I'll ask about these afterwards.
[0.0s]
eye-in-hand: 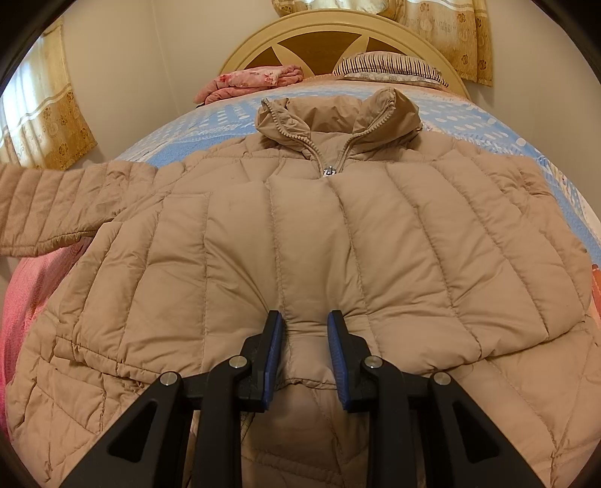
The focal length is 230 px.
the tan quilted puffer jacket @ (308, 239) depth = 12.2 cm
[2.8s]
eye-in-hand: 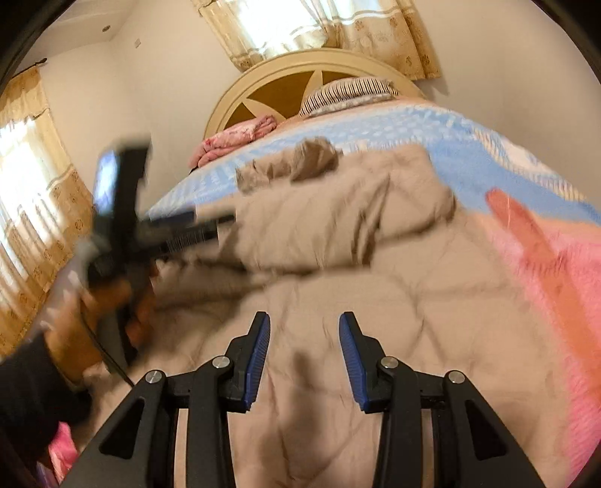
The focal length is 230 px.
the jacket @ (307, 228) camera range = 21.5 cm
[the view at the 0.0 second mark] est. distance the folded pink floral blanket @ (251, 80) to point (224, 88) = 16.9 cm
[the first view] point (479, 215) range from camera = 11.5 cm
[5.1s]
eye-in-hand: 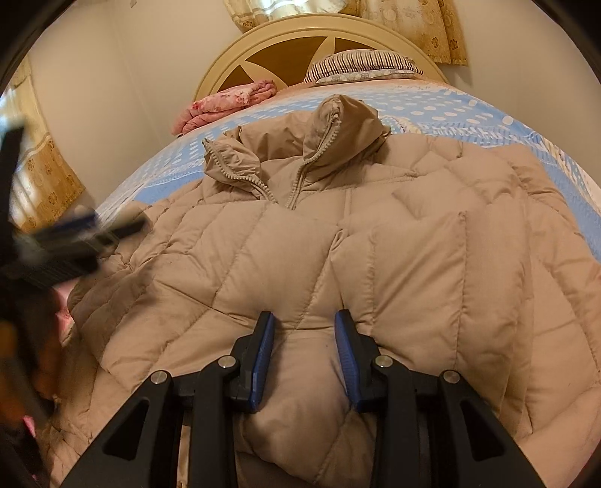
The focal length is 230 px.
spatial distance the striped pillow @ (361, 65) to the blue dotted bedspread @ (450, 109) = 79.0 cm
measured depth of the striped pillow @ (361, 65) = 81.9 cm
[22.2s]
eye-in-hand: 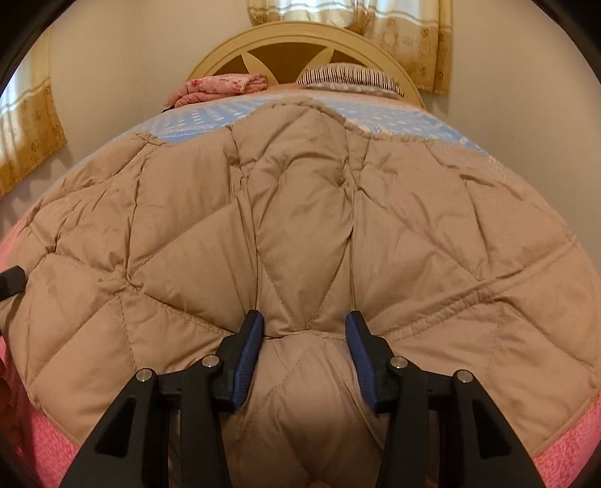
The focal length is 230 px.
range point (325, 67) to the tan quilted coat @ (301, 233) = 147.3 cm
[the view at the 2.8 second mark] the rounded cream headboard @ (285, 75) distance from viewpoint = 125.4 cm
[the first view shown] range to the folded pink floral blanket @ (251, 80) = 87.4 cm
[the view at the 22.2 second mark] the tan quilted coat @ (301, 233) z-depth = 12.6 cm
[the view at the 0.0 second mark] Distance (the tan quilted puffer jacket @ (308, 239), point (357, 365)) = 7.1 cm
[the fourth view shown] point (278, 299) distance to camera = 11.6 cm
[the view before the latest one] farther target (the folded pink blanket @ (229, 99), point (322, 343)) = the folded pink blanket @ (229, 99)
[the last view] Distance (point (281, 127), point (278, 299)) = 13.7 cm
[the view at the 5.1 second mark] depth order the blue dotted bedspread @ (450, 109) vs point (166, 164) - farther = point (166, 164)
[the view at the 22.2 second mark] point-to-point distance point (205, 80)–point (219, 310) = 137.2 cm
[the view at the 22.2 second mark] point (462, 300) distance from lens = 9.4 cm
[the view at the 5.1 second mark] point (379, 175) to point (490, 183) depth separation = 7.3 cm
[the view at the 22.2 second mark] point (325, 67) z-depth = 104.4 cm
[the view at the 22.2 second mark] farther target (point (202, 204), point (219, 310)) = point (202, 204)
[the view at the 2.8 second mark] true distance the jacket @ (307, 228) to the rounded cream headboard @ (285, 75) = 164.7 cm
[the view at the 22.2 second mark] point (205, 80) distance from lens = 90.0 cm
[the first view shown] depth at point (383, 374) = 6.3 cm
